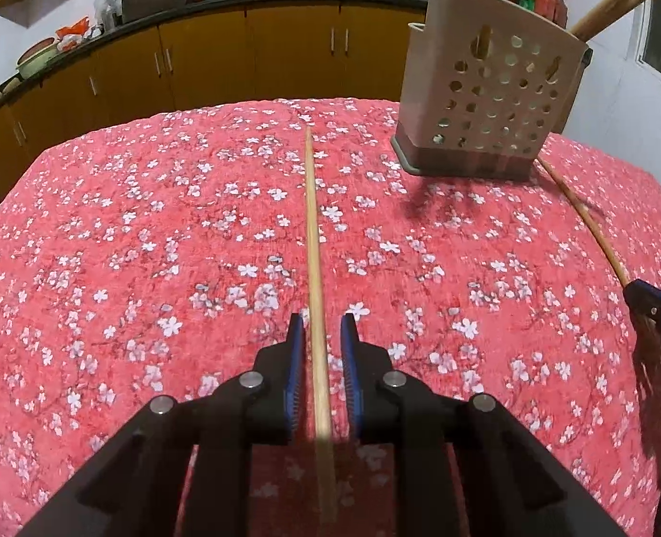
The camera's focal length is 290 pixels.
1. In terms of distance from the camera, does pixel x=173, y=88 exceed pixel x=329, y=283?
Yes.
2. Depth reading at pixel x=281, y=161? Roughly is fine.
Around 207 mm.
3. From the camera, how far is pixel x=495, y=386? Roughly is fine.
Around 115 mm.
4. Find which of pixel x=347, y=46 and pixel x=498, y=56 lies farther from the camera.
Pixel x=347, y=46.
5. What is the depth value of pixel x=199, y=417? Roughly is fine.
Around 68 mm.
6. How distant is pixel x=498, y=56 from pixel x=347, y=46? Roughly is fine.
Around 1157 mm.
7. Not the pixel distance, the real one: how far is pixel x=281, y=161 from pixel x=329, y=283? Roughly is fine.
Around 112 mm.
